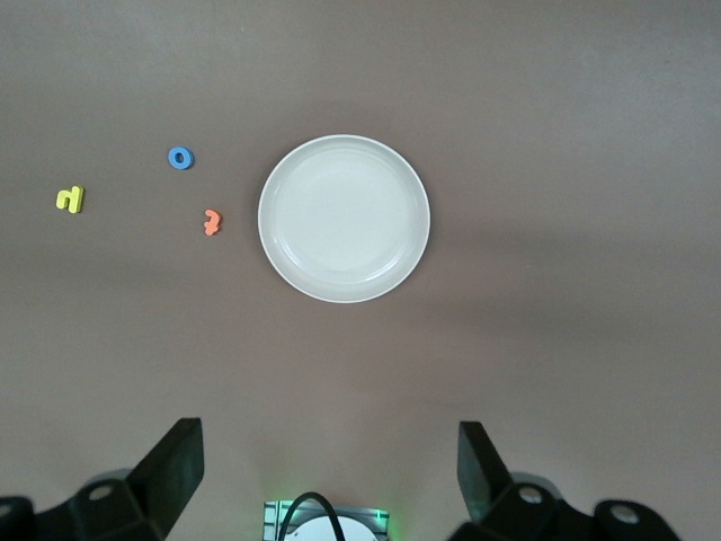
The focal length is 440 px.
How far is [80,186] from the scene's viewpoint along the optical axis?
513 mm

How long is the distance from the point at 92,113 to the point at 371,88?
0.31 meters

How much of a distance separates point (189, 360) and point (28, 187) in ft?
0.93

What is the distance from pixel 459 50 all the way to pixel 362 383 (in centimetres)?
43.1

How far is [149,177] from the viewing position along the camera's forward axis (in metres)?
0.51

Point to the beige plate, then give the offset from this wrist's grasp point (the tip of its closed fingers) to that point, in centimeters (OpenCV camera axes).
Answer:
(344, 218), offset (-1.2, -12.5, 36.0)

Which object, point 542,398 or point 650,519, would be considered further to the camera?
point 542,398

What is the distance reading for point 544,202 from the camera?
20.57 inches

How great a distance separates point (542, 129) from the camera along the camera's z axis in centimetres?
49.4

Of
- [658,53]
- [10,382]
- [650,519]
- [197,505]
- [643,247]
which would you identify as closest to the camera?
[650,519]

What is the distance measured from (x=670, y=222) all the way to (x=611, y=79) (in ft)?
0.63

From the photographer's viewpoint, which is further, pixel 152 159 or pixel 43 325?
pixel 43 325

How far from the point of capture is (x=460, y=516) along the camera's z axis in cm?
69.0

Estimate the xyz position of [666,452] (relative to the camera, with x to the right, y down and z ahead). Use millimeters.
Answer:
(455, 270, 648)

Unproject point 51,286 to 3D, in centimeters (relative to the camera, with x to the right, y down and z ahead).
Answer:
(-40.2, 1.9, 55.6)

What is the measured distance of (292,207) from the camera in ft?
1.70

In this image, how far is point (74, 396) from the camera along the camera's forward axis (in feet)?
2.00

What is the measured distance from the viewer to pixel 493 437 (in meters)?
0.64
